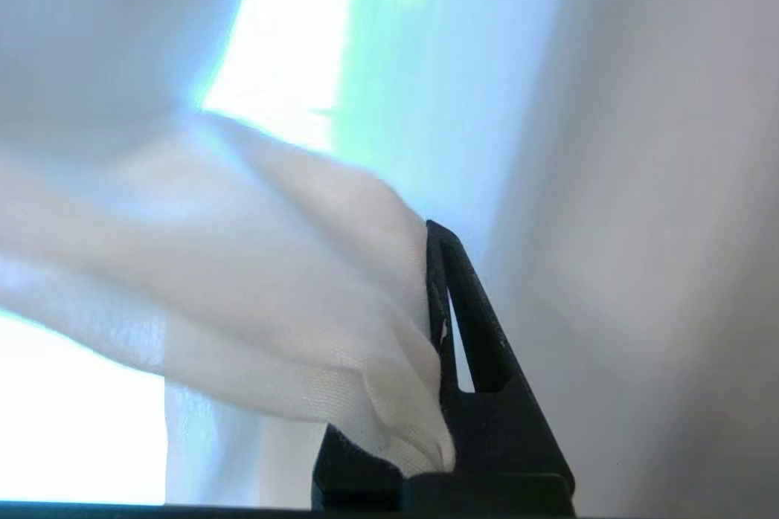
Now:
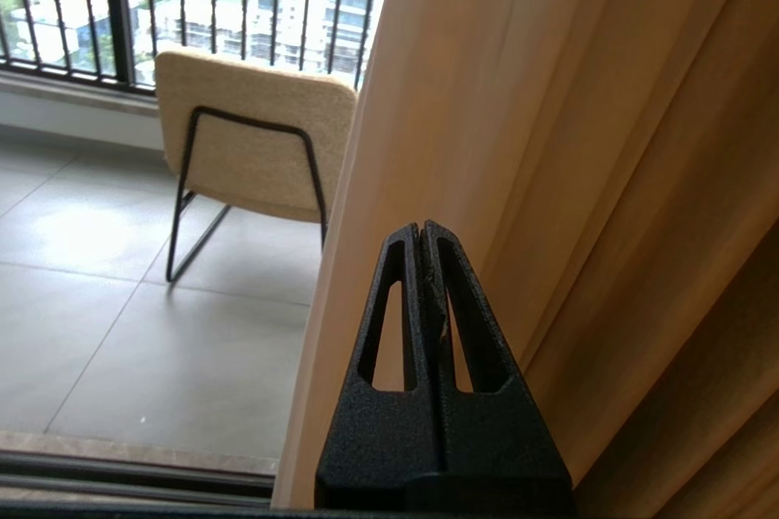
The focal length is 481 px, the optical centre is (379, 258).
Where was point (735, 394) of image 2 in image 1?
out of view
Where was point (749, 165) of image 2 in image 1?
out of view
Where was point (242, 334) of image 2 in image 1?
out of view
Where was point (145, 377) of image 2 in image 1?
out of view
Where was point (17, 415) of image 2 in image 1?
out of view
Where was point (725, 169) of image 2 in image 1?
out of view
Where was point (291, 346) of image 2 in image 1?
out of view
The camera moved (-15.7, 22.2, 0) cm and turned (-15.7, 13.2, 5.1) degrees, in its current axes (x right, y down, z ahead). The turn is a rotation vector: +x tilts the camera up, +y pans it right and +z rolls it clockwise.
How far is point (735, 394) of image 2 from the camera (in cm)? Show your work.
Match in image 1: out of view, so can't triangulate
Depth by eye ≈ 37.7 cm
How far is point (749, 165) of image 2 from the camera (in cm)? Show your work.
Match in image 1: out of view, so can't triangulate
Depth by eye ≈ 31.5 cm
